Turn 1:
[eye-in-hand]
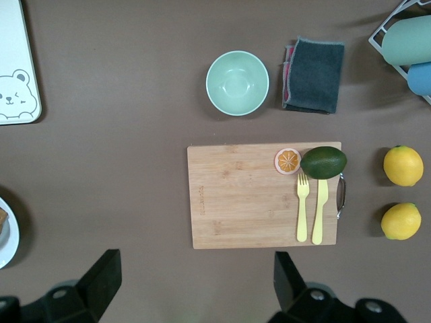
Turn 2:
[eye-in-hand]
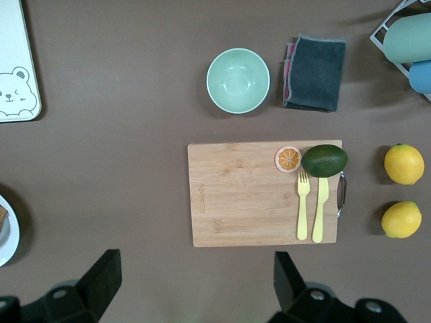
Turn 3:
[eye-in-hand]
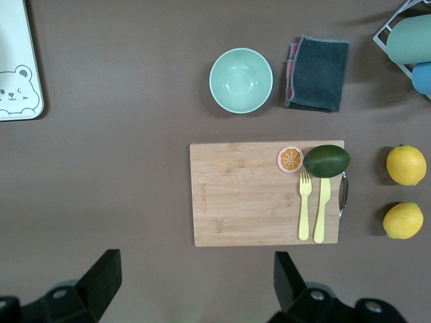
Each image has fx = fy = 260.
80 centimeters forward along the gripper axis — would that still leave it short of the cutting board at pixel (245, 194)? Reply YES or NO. NO
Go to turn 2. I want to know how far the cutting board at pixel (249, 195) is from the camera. ~57.4 centimeters
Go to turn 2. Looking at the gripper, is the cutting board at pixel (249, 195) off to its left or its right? Right
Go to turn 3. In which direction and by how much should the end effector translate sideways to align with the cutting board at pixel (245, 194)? 7.7 centimeters right
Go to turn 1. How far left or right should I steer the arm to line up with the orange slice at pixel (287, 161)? 16.3 centimeters right
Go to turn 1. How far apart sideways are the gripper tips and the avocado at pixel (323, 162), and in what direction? 21.8 centimeters right
